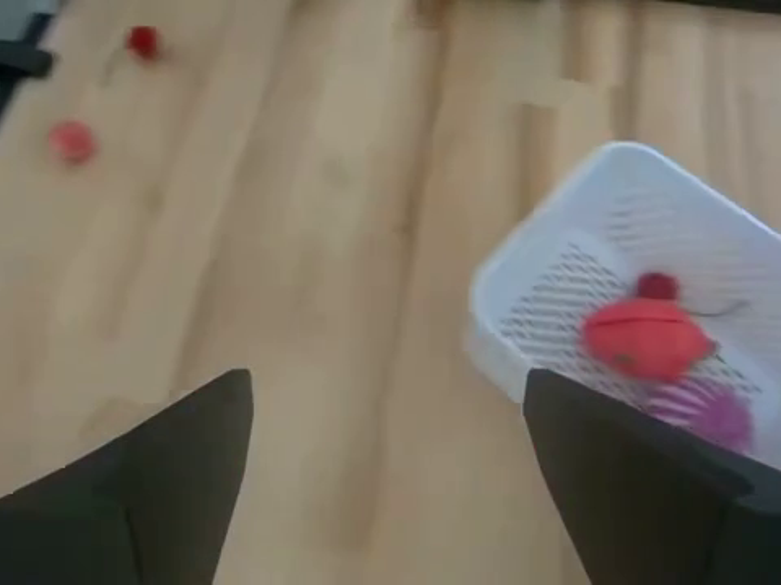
After exchanging the two side halves of this picture, would the right half contain the toy?
No
Laying a cloth over one half of the frame, right or left, which half leaves the part of the basket @ (632, 220) uncovered?
Left
